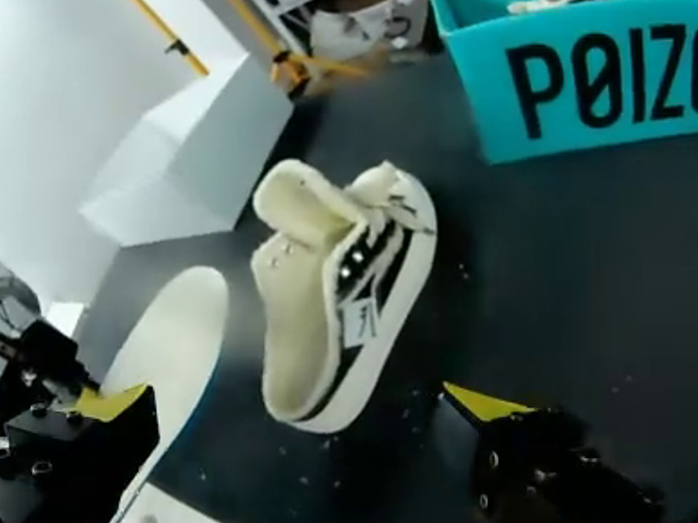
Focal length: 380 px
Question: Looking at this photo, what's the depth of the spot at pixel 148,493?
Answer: roughly 1.242 m

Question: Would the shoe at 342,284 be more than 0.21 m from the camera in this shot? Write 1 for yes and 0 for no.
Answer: 1

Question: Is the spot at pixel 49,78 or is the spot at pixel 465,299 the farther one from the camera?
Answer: the spot at pixel 49,78

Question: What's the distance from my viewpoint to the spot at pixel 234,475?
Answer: roughly 0.312 m

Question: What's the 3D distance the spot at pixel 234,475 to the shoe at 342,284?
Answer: roughly 0.218 m

